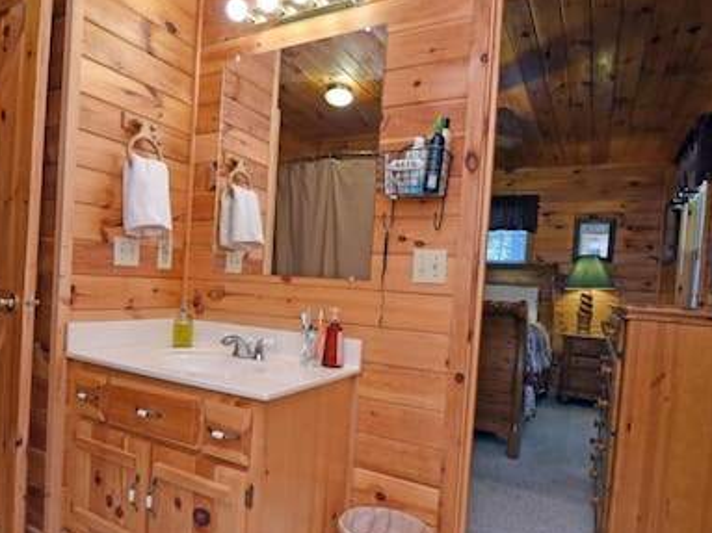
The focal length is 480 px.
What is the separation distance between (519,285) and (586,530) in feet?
11.5

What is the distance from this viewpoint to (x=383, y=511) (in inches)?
66.2

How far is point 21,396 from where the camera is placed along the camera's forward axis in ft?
5.34

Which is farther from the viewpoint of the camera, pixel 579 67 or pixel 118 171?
pixel 579 67

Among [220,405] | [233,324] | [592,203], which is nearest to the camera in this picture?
[220,405]

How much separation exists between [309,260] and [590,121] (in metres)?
3.39

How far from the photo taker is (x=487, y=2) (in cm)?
165

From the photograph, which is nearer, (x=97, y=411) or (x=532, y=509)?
(x=97, y=411)

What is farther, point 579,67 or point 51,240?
point 579,67

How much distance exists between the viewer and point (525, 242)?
18.2 ft

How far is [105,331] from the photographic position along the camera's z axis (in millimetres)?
1826

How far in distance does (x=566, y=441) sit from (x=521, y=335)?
1115 mm

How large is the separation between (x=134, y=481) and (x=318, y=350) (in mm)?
775

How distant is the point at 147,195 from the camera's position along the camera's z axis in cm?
185

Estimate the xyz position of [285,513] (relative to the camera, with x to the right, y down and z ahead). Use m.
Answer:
(-0.22, 0.77, 1.41)

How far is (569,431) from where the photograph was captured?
392 cm

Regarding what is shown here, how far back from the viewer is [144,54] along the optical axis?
1.98 metres

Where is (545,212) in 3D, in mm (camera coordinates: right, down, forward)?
(2098, -573, 5524)

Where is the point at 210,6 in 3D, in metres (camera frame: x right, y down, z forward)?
(-0.68, -1.18, 2.24)

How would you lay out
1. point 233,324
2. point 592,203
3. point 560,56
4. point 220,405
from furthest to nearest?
point 592,203 > point 560,56 > point 233,324 > point 220,405

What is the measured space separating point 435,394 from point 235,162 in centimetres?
132

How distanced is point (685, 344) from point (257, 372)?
1.47 metres

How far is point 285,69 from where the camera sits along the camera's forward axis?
6.80 ft
